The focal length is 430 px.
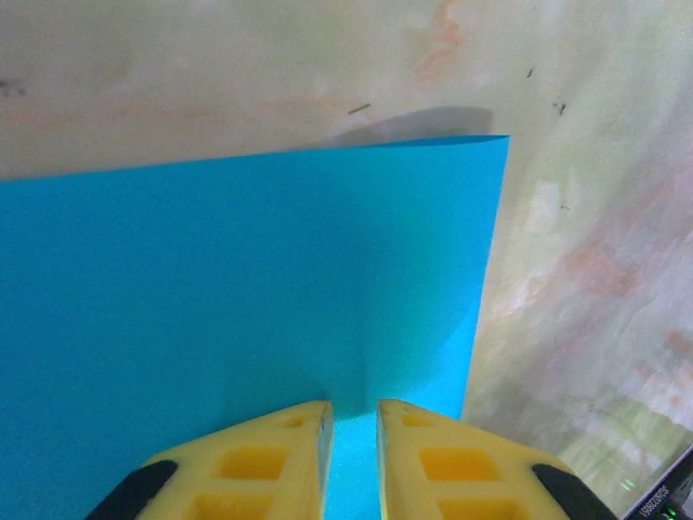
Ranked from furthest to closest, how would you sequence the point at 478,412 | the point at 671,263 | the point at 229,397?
the point at 671,263 > the point at 478,412 > the point at 229,397

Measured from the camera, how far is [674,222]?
169mm

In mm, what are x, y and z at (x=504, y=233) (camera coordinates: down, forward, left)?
(-7, 106, -39)

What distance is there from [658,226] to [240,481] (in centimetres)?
17.4

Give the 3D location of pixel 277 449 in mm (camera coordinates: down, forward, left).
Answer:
(31, 70, 11)

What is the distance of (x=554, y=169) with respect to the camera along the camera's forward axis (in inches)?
4.28

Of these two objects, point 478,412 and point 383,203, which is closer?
point 383,203

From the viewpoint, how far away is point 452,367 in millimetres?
110

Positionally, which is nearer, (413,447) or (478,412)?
(413,447)

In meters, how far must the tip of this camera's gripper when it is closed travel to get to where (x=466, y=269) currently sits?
0.04

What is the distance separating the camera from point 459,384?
115mm

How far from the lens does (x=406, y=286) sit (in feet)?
0.29

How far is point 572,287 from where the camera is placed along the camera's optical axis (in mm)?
138

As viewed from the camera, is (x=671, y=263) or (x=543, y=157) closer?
(x=543, y=157)

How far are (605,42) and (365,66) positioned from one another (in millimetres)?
71

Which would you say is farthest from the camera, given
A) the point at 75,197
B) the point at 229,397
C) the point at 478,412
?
the point at 478,412

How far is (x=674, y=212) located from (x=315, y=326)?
0.532ft

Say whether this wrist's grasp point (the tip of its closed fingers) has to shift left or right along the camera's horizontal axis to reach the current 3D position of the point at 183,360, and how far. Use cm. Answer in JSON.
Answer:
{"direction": "left", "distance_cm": 2.7}

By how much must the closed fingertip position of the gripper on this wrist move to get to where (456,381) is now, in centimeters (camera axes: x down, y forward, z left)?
(0.3, 1.9, -2.8)

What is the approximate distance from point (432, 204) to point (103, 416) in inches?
2.66

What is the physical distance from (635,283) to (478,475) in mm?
138

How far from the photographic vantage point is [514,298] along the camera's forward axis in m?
0.12

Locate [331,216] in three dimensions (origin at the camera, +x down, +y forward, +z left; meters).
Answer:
(-0.007, 0.073, 0.003)

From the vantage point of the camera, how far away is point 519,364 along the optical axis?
0.14 metres

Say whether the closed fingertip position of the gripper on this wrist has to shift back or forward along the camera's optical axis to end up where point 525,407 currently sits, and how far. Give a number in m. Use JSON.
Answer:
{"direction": "forward", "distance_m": 0.057}

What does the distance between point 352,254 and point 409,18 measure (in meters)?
0.04

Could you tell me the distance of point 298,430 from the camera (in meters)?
0.07
